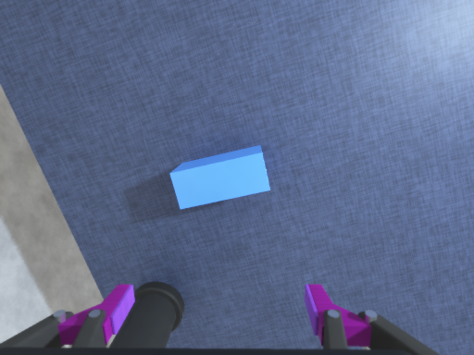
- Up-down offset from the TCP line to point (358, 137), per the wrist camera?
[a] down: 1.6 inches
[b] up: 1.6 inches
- [b] up: 1.6 inches
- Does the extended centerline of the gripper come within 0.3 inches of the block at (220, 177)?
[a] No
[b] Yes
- [a] No
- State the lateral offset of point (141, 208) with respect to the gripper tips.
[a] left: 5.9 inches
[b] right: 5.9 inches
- [a] left: 5.9 inches
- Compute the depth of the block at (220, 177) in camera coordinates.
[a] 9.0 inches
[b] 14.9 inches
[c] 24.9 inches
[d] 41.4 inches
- [b] 14.9 inches
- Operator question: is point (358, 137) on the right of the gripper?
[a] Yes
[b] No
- [a] Yes
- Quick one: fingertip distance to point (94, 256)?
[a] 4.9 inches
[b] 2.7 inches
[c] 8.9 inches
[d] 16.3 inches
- [d] 16.3 inches
